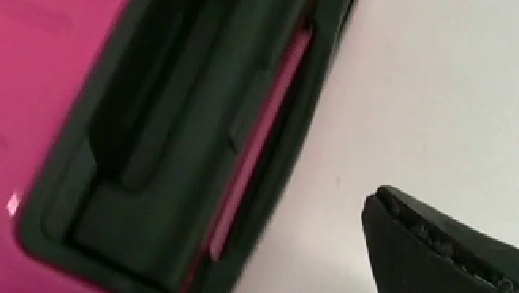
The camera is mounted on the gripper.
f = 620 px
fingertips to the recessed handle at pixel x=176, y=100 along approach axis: 8.8cm.
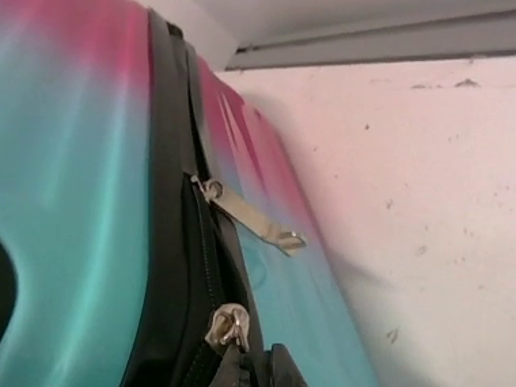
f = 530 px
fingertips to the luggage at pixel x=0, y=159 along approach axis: 6.0cm.
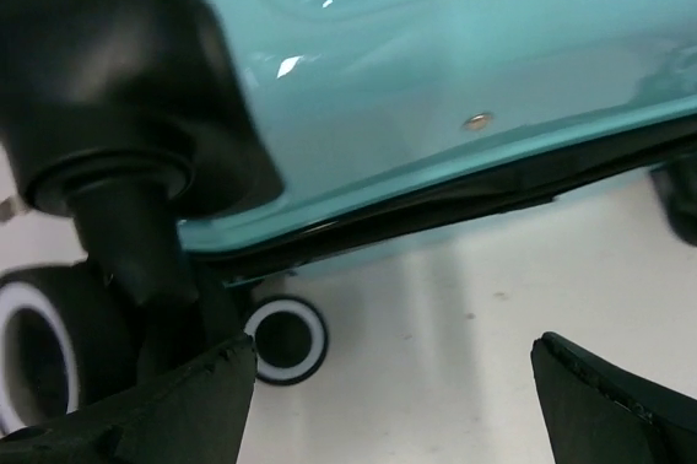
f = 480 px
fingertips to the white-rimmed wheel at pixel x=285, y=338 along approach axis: 10.2cm.
